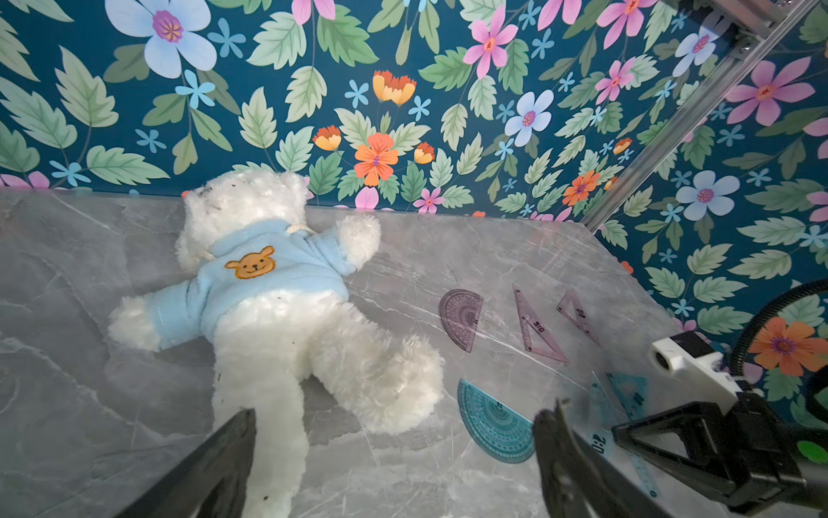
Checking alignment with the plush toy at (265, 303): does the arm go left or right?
left
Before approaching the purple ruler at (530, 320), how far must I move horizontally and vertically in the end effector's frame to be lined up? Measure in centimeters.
right 19.7cm / down 18.6cm
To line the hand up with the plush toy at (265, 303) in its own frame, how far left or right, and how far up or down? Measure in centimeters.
left 10.8cm / down 4.6cm
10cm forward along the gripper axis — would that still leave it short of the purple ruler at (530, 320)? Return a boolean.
true
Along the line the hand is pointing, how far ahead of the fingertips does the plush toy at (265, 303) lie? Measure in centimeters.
roughly 13.2cm
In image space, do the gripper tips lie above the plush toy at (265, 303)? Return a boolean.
false
